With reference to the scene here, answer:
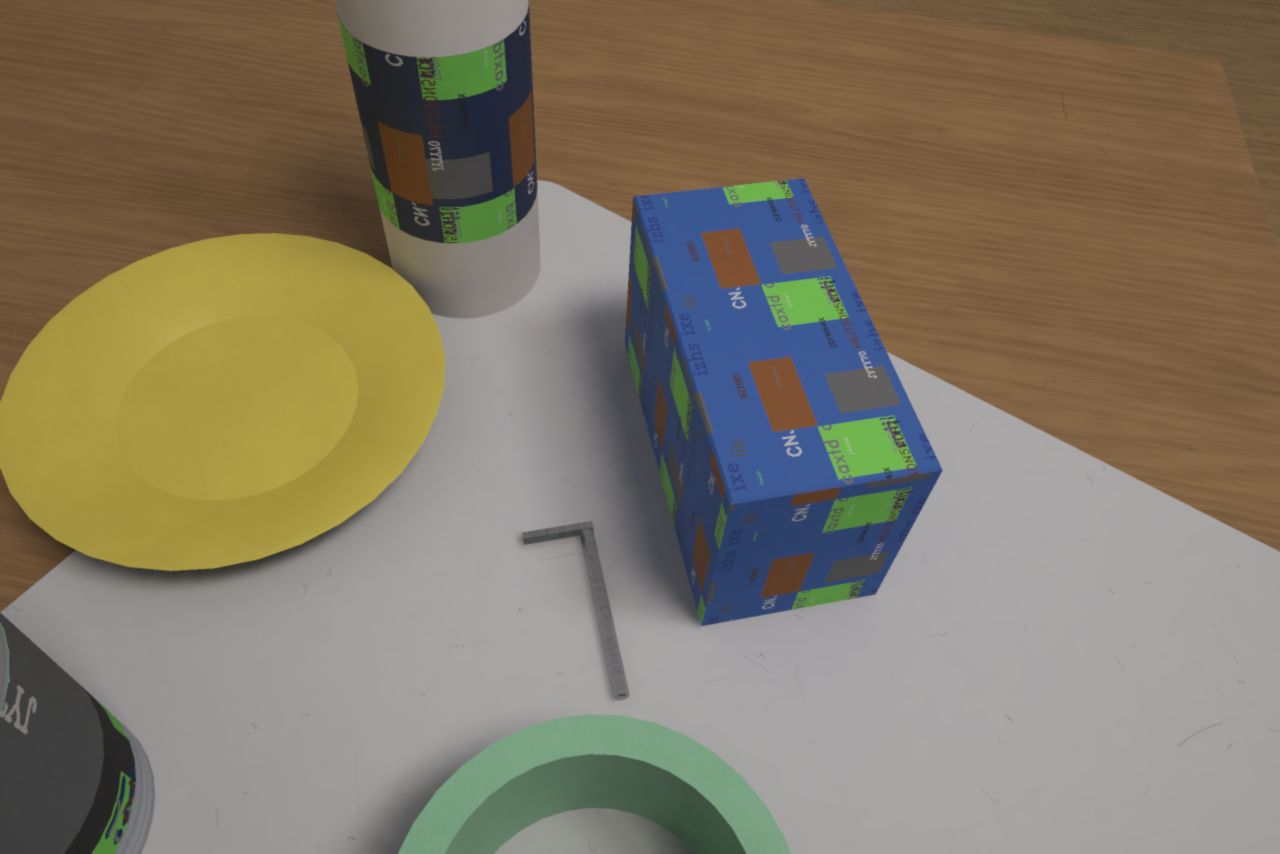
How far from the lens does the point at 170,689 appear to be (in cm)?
29.1

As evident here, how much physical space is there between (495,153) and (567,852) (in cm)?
22.0

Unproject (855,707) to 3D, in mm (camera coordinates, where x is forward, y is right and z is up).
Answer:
(298, 66, -86)

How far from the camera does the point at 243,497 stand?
326mm

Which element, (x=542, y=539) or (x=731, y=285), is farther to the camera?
(x=542, y=539)

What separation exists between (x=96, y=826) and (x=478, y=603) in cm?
11.7

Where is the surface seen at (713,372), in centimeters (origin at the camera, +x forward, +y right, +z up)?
(27.6, 2.1, 1.5)

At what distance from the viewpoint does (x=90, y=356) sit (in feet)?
1.147

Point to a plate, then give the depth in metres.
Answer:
[220, 401], 0.349 metres

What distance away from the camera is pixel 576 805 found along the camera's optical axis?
0.894ft

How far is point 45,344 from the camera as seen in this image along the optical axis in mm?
346

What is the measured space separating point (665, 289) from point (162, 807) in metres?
0.205

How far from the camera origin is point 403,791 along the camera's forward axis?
0.277 metres

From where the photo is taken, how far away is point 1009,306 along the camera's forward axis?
40.5 cm

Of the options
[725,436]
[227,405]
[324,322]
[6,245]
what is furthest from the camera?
[6,245]

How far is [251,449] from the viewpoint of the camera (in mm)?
338

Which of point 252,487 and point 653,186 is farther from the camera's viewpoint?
point 653,186

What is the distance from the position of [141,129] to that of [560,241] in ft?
0.673
